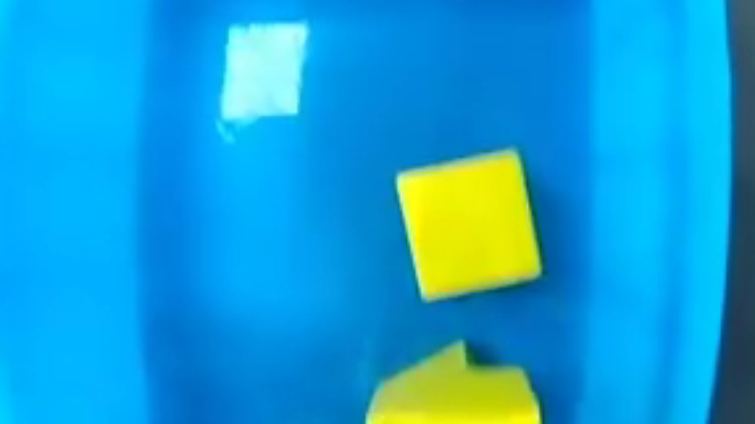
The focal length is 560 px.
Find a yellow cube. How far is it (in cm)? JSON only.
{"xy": [464, 209], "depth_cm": 14.6}
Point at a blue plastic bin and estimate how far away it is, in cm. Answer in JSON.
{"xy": [272, 1], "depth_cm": 15.9}
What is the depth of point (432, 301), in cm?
16.4
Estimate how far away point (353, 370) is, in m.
0.167
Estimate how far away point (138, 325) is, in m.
0.163
